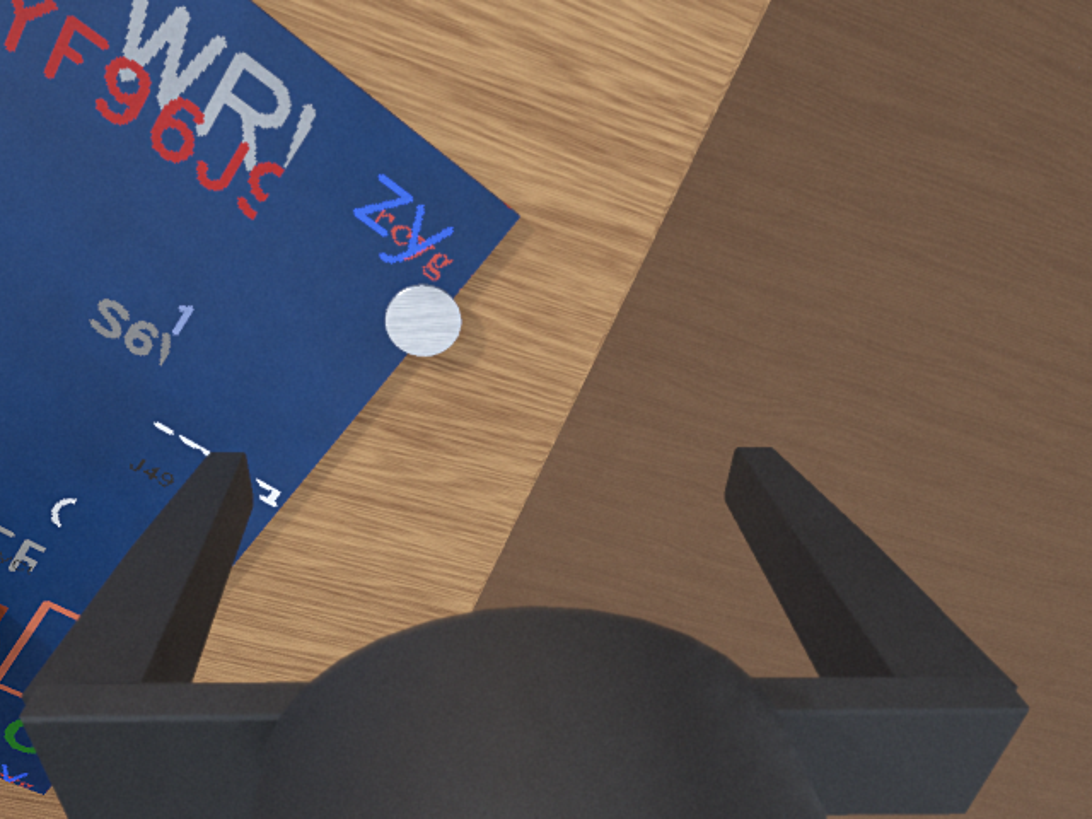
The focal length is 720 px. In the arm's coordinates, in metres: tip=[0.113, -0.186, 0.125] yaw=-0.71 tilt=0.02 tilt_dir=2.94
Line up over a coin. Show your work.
Coin: pixel (424, 319)
Where the gripper would land: (478, 333)
Gap right in the image ≈ -0.016 m
Gap up in the image ≈ 0.007 m
Image right, in the arm's axes = (cos(yaw), sin(yaw)) = (cos(-0.71), sin(-0.71)) = (0.758, -0.652)
Image up, in the arm's axes = (-sin(yaw), cos(yaw)) = (0.652, 0.758)
Move = gap right × image right + gap up × image up = -0.016 × (0.758, -0.652) + 0.007 × (0.652, 0.758) = (-0.008, 0.016) m
New position = tip + move = (0.113, -0.186) + (-0.008, 0.016) = (0.105, -0.170) m
Distance to move = √((-0.008)² + 0.016²) = 0.018 m
Lined up before moving (within 0.02 m)? 0.018 < 0.02, so yes
